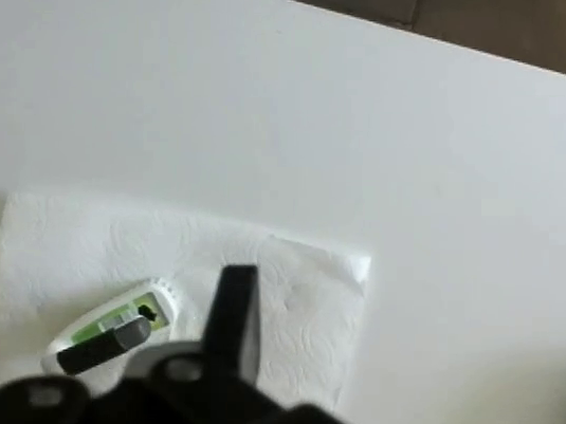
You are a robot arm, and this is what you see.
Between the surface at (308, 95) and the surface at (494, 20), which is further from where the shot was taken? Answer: the surface at (494, 20)
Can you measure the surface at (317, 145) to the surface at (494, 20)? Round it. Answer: 31in
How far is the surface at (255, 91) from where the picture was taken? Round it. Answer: 22in
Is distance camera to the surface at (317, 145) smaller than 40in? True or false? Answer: true
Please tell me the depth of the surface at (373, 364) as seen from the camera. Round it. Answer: 24in
